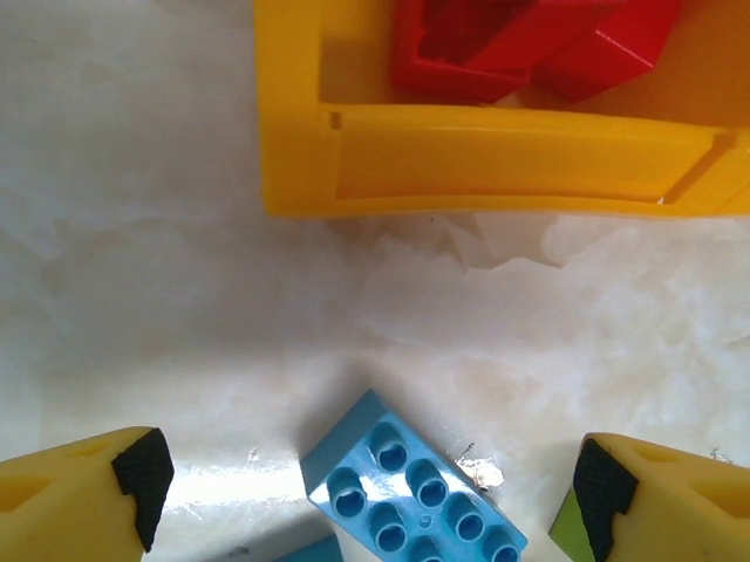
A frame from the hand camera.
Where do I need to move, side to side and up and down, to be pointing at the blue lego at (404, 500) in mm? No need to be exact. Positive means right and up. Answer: (+9, -38)
